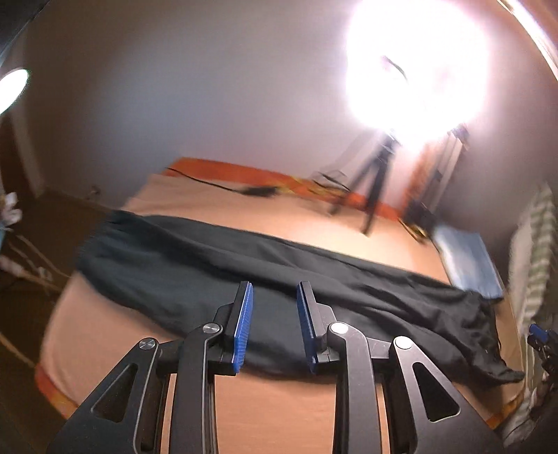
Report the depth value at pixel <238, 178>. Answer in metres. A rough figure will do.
Roughly 0.48 metres.
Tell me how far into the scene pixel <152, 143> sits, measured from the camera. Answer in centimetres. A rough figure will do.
Roughly 52 centimetres.
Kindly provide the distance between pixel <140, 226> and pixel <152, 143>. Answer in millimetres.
Roughly 352 millimetres.
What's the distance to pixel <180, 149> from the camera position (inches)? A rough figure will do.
Roughly 21 inches.
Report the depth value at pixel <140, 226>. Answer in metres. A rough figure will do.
Roughly 0.31 metres.
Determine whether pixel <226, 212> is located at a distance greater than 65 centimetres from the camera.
Nope.
